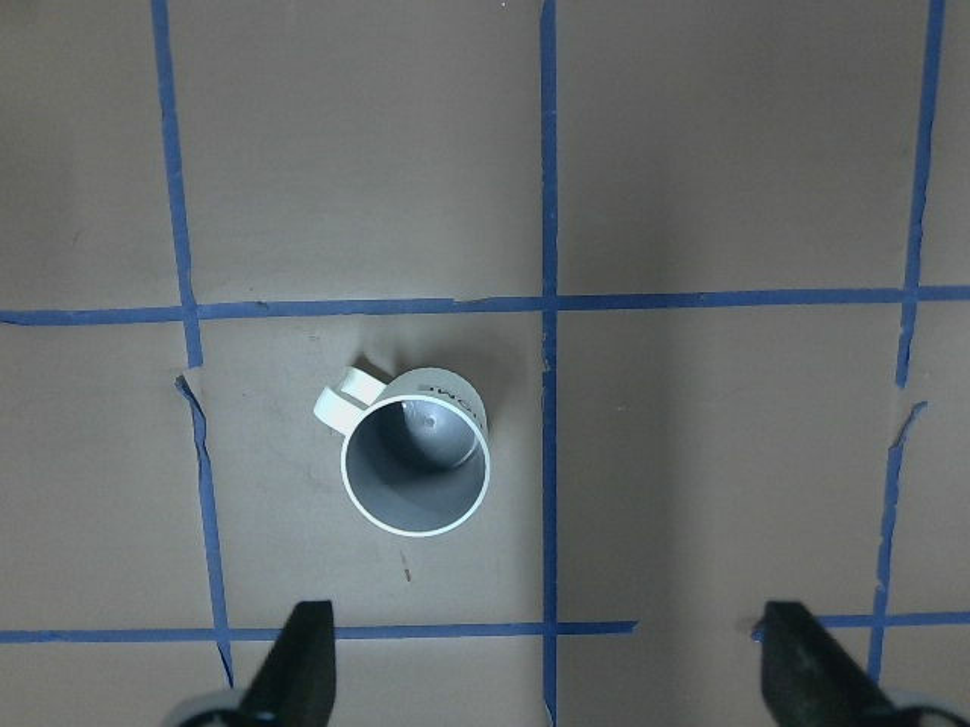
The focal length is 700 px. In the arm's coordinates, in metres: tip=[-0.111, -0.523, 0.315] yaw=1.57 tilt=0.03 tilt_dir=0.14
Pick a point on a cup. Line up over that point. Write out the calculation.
Cup: pixel (416, 461)
Spot straight below the gripper: (508, 382)
Error right in the image ≈ -0.065 m
Error up in the image ≈ -0.054 m
Image right, in the arm's axes = (cos(yaw), sin(yaw)) = (cos(1.57), sin(1.57)) = (0.001, 1.000)
Image up, in the arm's axes = (-sin(yaw), cos(yaw)) = (-1.000, 0.001)
Move = error right × image right + error up × image up = -0.065 × (0.001, 1.000) + (-0.054) × (-1.000, 0.001) = (0.054, -0.065) m
Goal = tip + move = (-0.111, -0.523) + (0.054, -0.065) = (-0.057, -0.588) m
Length of the move = √(0.054² + (-0.065)²) = 0.085 m
Lined up before moving (within 0.02 m)? 0.085 ≥ 0.02, so no
